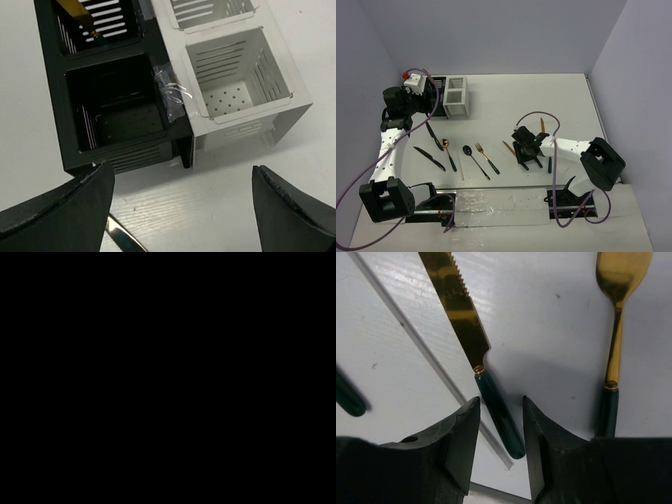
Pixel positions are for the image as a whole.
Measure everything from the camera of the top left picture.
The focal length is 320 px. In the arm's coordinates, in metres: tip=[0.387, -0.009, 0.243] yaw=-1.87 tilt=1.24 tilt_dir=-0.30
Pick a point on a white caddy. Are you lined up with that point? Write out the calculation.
White caddy: pixel (232, 77)
Spot straight below the gripper: (186, 219)
Gap right in the picture ≈ 0.051 m
Gap up in the picture ≈ 0.161 m
Picture right, in the arm's axes = (cos(yaw), sin(yaw)) = (cos(-1.87), sin(-1.87)) = (-0.295, -0.956)
Picture up, in the arm's axes = (-sin(yaw), cos(yaw)) = (0.956, -0.295)
Move = gap right × picture right + gap up × picture up = 0.051 × (-0.295, -0.956) + 0.161 × (0.956, -0.295) = (0.139, -0.096) m
Goal = tip + move = (0.387, -0.009) + (0.139, -0.096) = (0.526, -0.105) m
Length of the move = √(0.139² + (-0.096)²) = 0.169 m
Lined up (within 0.02 m)? 0.169 ≥ 0.02, so no
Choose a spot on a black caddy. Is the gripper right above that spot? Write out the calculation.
Black caddy: pixel (109, 110)
Spot straight below the gripper: (186, 219)
Gap right in the picture ≈ -0.092 m
Gap up in the picture ≈ 0.118 m
Picture right, in the arm's axes = (cos(yaw), sin(yaw)) = (cos(-1.87), sin(-1.87)) = (-0.295, -0.956)
Picture up, in the arm's axes = (-sin(yaw), cos(yaw)) = (0.956, -0.295)
Move = gap right × picture right + gap up × picture up = -0.092 × (-0.295, -0.956) + 0.118 × (0.956, -0.295) = (0.140, 0.053) m
Goal = tip + move = (0.387, -0.009) + (0.140, 0.053) = (0.527, 0.044) m
Length of the move = √(0.140² + 0.053²) = 0.150 m
Lined up (within 0.02 m)? 0.150 ≥ 0.02, so no
